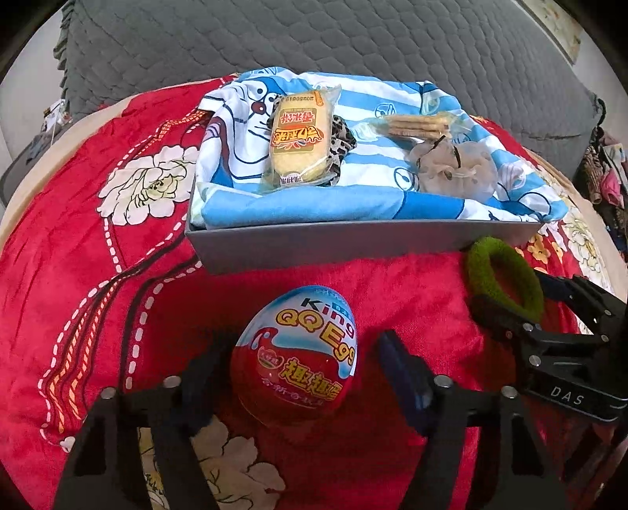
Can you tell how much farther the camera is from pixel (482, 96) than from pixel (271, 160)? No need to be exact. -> Approximately 11 inches.
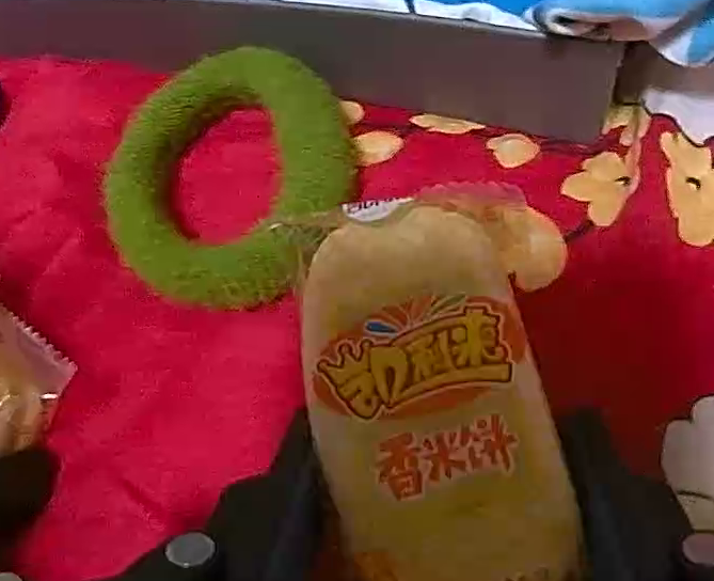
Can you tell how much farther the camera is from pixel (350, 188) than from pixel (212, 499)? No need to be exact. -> Approximately 1 inch.
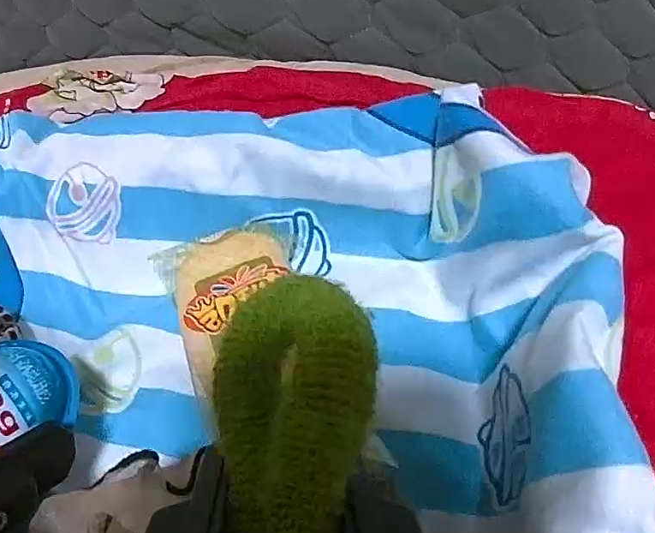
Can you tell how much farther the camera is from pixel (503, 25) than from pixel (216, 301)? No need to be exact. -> Approximately 8 inches.
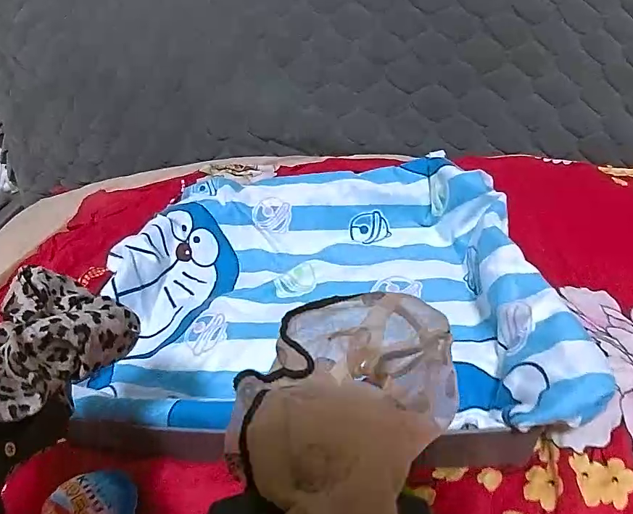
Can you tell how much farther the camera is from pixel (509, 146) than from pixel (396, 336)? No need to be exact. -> Approximately 17 inches.
